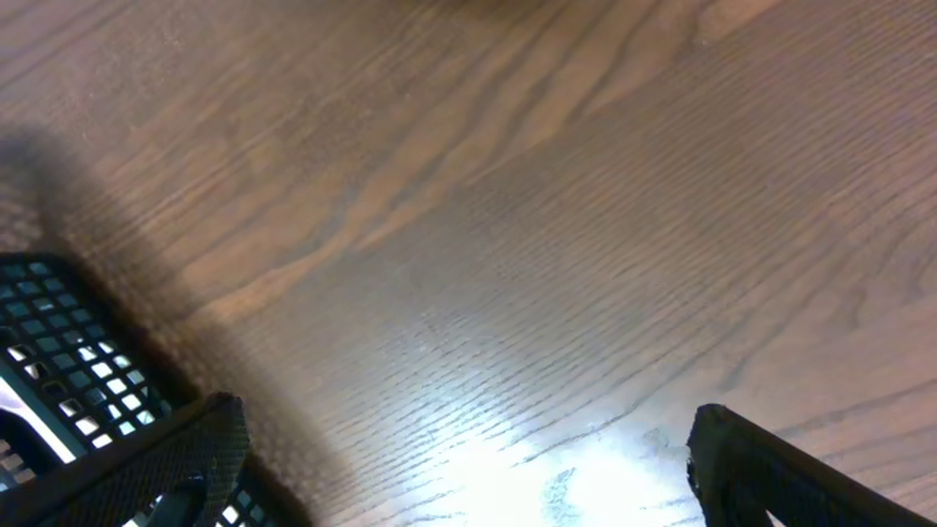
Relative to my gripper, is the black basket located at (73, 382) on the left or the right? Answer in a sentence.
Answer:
Relative to the gripper, the black basket located at (73, 382) is on the left.
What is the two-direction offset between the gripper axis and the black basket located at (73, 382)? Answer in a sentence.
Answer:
Aligning the claw with the black basket located at (73, 382) in the gripper's own frame takes 20.7 centimetres to the left and 9.0 centimetres down.
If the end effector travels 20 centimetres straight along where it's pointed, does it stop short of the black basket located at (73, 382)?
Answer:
Nope.
